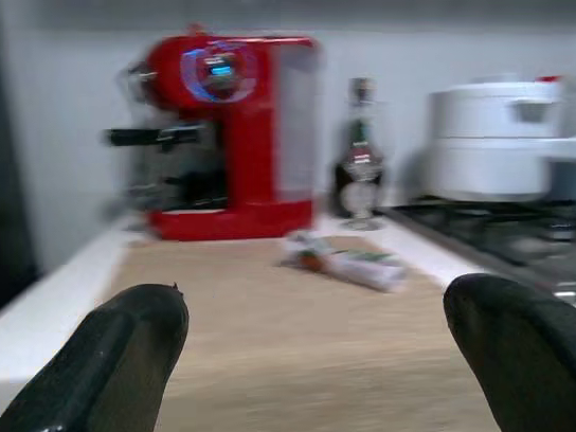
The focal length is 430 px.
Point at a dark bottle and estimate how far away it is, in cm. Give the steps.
Position in the image: (359, 168)
Edges: (352, 217), (369, 80)
Apparent size = √((369 - 352)² + (217 - 80)²) = 138 px
Real size ≈ 22.0 cm
Distance from the camera = focal length · real size / apparent size = 430 · 22.0 / 138 = 68.6 cm
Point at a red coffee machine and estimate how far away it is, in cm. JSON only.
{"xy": [246, 88], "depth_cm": 52.1}
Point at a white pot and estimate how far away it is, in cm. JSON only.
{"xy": [496, 109], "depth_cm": 57.0}
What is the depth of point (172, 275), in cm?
43.0
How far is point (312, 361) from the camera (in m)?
0.28
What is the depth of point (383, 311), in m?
0.34
